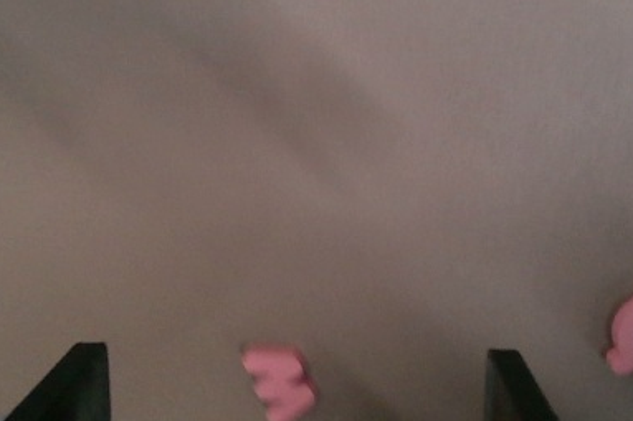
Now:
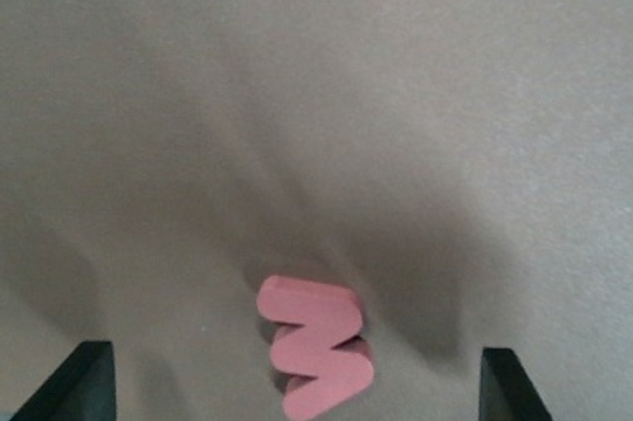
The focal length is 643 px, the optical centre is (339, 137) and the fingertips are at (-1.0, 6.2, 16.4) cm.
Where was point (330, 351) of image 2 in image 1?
[286, 388]
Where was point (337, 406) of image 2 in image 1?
[296, 416]
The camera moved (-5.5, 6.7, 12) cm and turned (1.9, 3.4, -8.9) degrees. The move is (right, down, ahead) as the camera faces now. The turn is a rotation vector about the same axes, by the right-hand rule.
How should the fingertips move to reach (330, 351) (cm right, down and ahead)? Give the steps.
In image 1: (286, 388)
Lens distortion: small
With the camera's turn undone = (286, 388) rotated by (-1.9, -3.4, 8.9) degrees = (206, 401)
Parallax in x = 206 − 330 = -124 px
Pixels from centre = 206 − 339 = -133 px
Depth = (focal length × move right − pixels from centre × move ahead) ÷ parallax = (643 × (-5.5) − (-133) × 12) ÷ (-124) = (-3536.5 − (-1596)) ÷ (-124) = -1940.5 ÷ (-124) = 15.6 cm
Right of the camera = (x − centre x) × depth ÷ focal length = (330 − 339) × 15.6 ÷ 643 = -0.2 cm
Down from the camera = (y − centre y) × depth ÷ focal length = (351 − 137) × 15.6 ÷ 643 = 5.2 cm
From the fingertips = (right, down, depth) − fingertips = (-0.2, 5.2, 15.6) − (-1.0, 6.2, 16.4) = (0.8, -1.0, -0.8) cm
Between the fingers? maybe
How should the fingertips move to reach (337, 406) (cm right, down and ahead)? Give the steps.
In image 1: (296, 416)
Lens distortion: small
With the camera's turn undone = (296, 416) rotated by (-1.9, -3.4, 8.9) degrees = (211, 431)
Parallax in x = 211 − 337 = -126 px
Pixels from centre = 211 − 339 = -128 px
Depth = (focal length × move right − pixels from centre × move ahead) ÷ parallax = (643 × (-5.5) − (-128) × 12) ÷ (-126) = (-3536.5 − (-1536)) ÷ (-126) = -2000.5 ÷ (-126) = 15.9 cm
Right of the camera = (x − centre x) × depth ÷ focal length = (337 − 339) × 15.9 ÷ 643 = 0.0 cm
Down from the camera = (y − centre y) × depth ÷ focal length = (406 − 137) × 15.9 ÷ 643 = 6.7 cm
From the fingertips = (right, down, depth) − fingertips = (0.0, 6.7, 15.9) − (-1.0, 6.2, 16.4) = (1.0, 0.5, -0.5) cm
Between the fingers? yes
